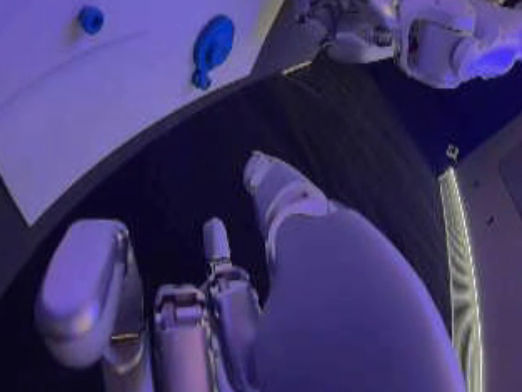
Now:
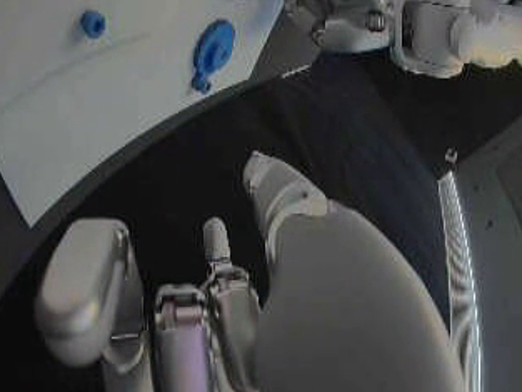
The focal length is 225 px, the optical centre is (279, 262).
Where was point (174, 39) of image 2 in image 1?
[173, 35]
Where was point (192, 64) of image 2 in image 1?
[192, 60]
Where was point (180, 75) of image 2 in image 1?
[180, 72]
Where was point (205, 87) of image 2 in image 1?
[206, 84]
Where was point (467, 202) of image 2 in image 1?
[468, 199]
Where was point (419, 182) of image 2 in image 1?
[420, 179]
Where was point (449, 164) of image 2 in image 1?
[450, 160]
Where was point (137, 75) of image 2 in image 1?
[136, 72]
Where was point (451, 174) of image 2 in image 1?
[452, 171]
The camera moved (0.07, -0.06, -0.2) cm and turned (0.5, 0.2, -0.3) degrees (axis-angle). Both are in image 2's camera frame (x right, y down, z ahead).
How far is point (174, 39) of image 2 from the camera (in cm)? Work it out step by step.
Same point in image 1: (173, 35)
Lens distortion: too large to triangulate
Depth by eye ≈ 16.4 cm
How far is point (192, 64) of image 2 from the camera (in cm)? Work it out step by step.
Same point in image 1: (192, 60)
Lens distortion: too large to triangulate
Depth by eye ≈ 21.7 cm
